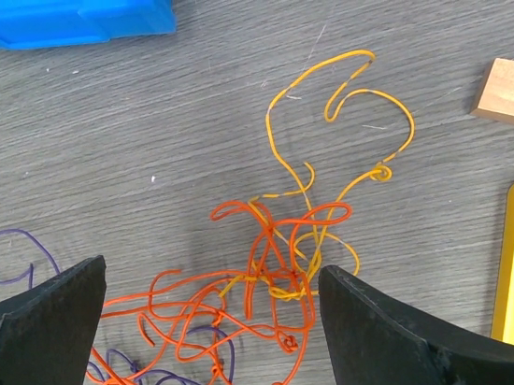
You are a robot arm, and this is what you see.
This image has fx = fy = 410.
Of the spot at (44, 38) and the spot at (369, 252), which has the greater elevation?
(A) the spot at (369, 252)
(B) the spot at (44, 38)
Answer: (B)
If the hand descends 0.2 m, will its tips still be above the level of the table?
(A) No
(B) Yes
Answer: (A)
